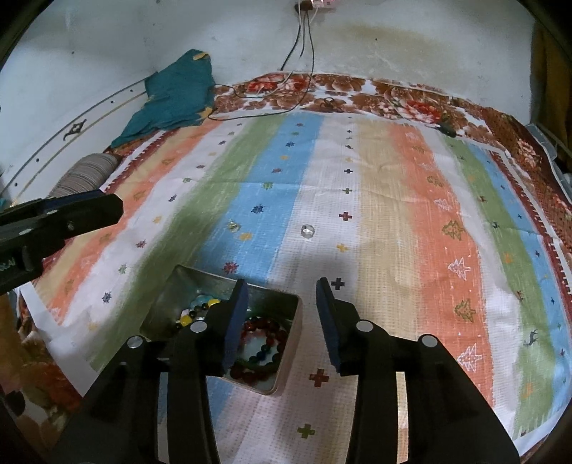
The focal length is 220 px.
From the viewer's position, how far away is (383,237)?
29.4 centimetres

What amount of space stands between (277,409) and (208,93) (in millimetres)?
1067

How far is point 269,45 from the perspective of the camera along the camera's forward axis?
71.8cm

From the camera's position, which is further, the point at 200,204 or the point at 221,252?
the point at 200,204

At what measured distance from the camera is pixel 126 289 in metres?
0.262

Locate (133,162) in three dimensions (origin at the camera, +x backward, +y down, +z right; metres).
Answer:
(-0.569, -0.233, -0.498)

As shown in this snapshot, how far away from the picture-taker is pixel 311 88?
2.509 feet

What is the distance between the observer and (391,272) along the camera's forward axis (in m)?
0.257

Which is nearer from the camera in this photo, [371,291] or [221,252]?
[371,291]

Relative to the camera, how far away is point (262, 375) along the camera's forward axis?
0.622ft

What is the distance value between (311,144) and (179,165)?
330 mm

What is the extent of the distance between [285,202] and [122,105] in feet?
3.654

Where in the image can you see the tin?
(287, 342)

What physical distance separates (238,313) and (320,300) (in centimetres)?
4.1

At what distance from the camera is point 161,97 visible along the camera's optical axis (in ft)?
2.320

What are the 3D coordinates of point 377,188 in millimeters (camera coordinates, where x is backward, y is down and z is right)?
(-361, -79, 163)

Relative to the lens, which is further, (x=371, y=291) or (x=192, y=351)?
(x=371, y=291)

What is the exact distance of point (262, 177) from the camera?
41.6 cm
